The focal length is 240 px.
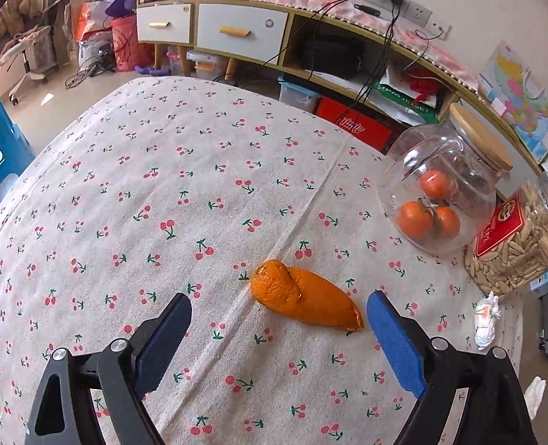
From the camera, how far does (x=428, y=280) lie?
0.193m

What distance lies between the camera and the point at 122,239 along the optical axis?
16.6cm

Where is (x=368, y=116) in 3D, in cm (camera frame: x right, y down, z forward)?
(31.2, -35.5, 69.5)

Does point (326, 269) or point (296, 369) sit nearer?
point (296, 369)

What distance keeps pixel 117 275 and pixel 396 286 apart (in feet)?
0.758

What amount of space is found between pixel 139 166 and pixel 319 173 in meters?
0.182

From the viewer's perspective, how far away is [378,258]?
0.197 m

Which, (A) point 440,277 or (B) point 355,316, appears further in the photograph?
(A) point 440,277

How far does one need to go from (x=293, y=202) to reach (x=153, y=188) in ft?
0.417

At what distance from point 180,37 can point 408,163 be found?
39.72 inches

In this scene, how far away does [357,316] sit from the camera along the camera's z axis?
0.152 m

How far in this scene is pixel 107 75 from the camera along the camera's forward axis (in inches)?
37.11

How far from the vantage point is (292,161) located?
0.778 ft

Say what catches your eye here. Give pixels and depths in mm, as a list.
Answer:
- orange peel (303, 299): 147 mm
- cherry-print tablecloth (168, 169): 209 mm

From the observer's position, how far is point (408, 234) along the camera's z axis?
21.0cm

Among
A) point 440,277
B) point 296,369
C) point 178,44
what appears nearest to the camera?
point 296,369

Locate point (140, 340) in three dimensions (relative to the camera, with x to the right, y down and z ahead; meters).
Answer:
(-0.049, 0.042, 0.069)

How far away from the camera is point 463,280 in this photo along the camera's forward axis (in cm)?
20.0
